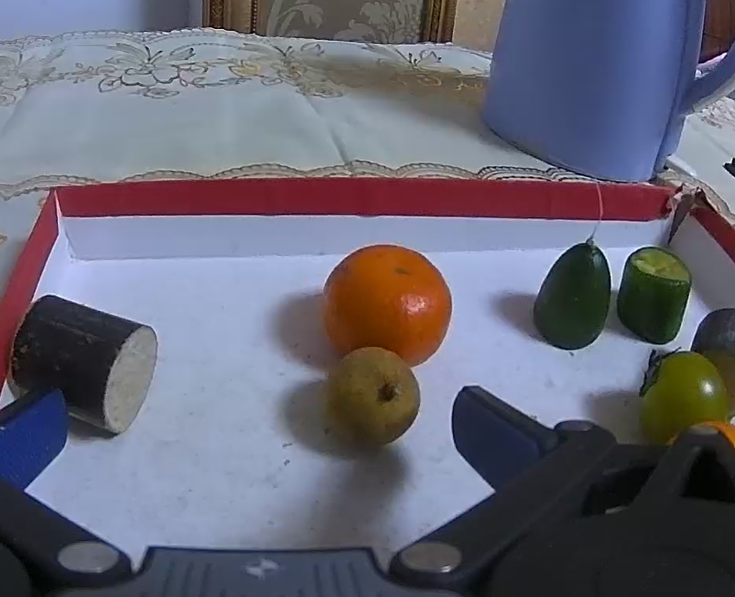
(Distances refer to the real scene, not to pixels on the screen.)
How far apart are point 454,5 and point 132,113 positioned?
699 mm

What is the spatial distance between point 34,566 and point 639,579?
0.071 meters

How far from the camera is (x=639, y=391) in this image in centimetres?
21.0

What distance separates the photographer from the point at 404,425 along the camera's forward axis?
165 millimetres

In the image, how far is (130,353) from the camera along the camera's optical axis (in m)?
0.152

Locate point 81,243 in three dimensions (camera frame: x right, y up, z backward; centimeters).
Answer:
(-11.5, 2.1, -21.6)

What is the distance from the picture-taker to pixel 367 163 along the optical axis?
1.074ft

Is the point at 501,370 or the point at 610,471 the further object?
the point at 501,370

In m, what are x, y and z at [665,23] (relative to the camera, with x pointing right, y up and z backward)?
(0.200, 0.167, -0.310)

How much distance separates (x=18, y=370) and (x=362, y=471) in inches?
4.11

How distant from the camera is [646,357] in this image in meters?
0.228

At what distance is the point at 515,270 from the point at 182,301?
144 mm

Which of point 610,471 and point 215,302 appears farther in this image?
point 215,302

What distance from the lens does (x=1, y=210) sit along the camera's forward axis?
0.238m

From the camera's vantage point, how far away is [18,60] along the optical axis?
0.407 m

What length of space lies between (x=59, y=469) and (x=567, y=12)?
14.27 inches

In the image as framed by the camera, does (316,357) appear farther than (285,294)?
No

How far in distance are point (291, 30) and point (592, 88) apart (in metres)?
0.569

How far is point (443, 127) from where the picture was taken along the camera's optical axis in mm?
392

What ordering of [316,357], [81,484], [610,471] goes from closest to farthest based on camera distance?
[610,471] → [81,484] → [316,357]

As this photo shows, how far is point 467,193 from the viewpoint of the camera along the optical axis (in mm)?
252

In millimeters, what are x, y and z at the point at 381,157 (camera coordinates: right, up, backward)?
(10, 83, -338)

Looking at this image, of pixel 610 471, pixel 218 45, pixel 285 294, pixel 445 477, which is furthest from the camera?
pixel 218 45
